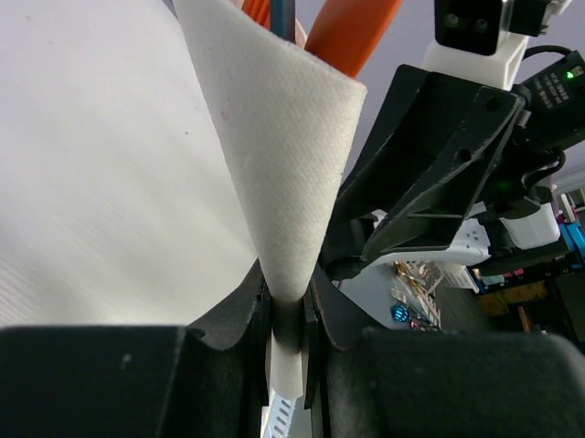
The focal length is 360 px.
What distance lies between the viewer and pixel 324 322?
7.9 cm

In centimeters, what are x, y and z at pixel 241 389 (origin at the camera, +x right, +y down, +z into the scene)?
(-0.8, 2.6, 5.4)

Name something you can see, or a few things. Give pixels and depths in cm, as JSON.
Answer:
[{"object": "white paper", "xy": [274, 182], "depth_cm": 7.8}]

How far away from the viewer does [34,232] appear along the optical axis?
0.304 m

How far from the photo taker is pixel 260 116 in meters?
0.070

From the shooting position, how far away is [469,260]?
51.4cm

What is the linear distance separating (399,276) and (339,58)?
86.5 cm

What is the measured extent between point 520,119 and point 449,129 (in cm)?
7.7

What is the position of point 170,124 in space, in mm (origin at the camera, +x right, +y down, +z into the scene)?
(-163, -128, 474)

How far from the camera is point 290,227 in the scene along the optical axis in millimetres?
86

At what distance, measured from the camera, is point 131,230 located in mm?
376

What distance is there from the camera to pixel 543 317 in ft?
13.377

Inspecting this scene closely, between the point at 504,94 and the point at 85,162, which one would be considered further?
the point at 85,162

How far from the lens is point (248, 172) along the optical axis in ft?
0.259

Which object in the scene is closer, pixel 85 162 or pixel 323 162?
pixel 323 162

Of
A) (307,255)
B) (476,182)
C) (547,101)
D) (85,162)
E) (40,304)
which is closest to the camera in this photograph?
(307,255)

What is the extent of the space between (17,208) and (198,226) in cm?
18.9

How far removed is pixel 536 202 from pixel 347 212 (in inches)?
8.43
